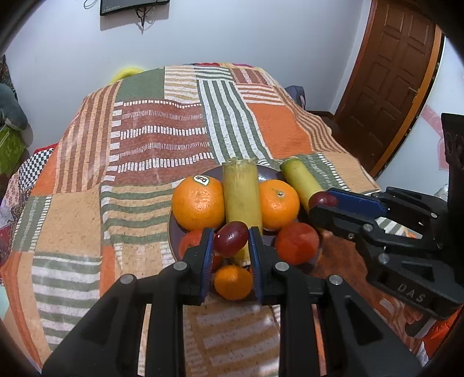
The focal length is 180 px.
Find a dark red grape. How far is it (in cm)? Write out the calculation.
Location: (230, 238)
Opposite edges: (216, 252), (246, 224)
Size in the image = sqrt((246 - 216)^2 + (252 - 224)^2) = 41 px
True size: about 2.7 cm
Distance = focal length * true size / size in the image = 180 * 2.7 / 41 = 11.9 cm
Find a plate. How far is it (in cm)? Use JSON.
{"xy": [173, 232], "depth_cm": 19.6}
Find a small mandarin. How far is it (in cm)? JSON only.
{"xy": [232, 282], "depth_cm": 14.4}
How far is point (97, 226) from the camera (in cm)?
19.6
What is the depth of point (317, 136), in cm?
38.8
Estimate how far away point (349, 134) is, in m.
1.704
